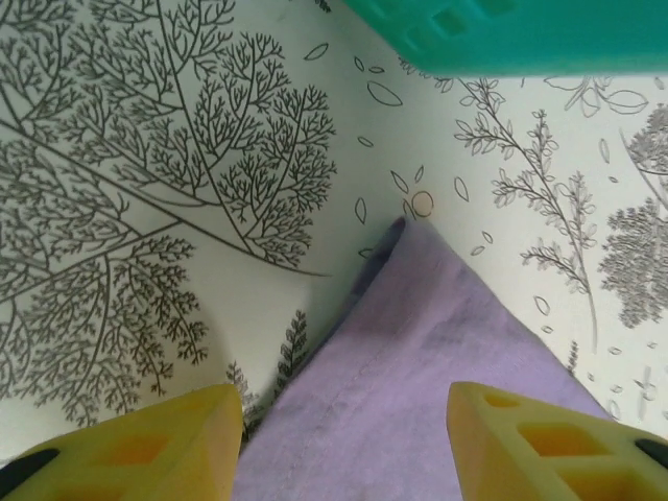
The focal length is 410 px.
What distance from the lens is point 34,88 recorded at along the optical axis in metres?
0.08

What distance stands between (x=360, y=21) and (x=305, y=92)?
2.5 centimetres

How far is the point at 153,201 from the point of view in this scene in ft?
0.30

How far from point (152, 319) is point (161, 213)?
2.5 centimetres

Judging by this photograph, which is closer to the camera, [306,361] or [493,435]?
[493,435]

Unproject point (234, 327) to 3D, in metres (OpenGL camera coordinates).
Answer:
(-0.026, -0.019, -0.101)

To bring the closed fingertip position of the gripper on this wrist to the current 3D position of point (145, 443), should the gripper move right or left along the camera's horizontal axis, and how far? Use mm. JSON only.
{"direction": "left", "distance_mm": 36}

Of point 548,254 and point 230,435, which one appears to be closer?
point 230,435

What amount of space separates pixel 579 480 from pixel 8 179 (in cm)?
11.5

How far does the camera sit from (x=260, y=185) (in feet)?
0.33

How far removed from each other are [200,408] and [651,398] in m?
0.18

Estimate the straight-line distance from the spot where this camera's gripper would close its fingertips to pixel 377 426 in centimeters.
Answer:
3.2

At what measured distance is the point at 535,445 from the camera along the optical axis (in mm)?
71

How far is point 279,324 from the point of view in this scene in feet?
0.35

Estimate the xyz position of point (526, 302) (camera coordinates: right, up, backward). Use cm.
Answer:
(6.3, -1.7, -13.5)

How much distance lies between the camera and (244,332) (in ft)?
0.34

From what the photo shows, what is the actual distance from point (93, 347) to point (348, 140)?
0.08 metres

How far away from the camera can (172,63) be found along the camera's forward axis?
3.60 inches

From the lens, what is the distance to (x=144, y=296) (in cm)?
9.3

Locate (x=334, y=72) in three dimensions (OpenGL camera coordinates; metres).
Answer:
(-0.001, 0.046, -0.105)

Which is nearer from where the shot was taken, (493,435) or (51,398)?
(493,435)

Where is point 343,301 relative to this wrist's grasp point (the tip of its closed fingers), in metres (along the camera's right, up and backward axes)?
(0.000, 0.021, -0.018)

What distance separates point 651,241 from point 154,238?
0.18 metres

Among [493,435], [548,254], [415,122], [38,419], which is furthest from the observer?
[548,254]

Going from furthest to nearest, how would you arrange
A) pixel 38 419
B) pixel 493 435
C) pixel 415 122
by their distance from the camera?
pixel 415 122 > pixel 38 419 > pixel 493 435

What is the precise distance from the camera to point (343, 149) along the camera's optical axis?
10.8 cm

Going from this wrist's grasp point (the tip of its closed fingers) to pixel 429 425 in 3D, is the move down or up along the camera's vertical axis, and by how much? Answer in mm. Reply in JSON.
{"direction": "down", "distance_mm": 19}
